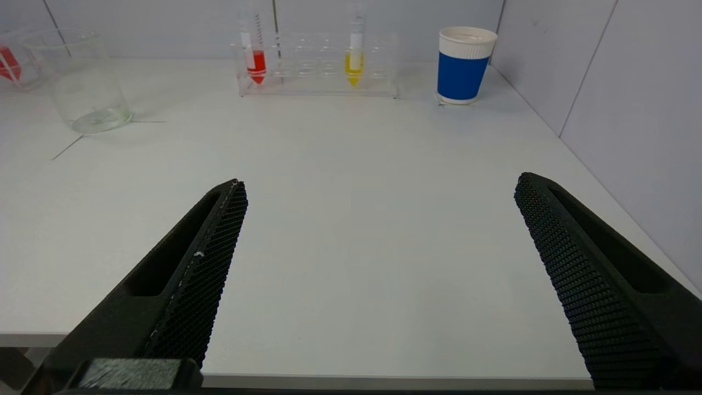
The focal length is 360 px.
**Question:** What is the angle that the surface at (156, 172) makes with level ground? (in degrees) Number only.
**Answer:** 0

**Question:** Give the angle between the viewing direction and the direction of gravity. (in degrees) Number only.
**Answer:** 52

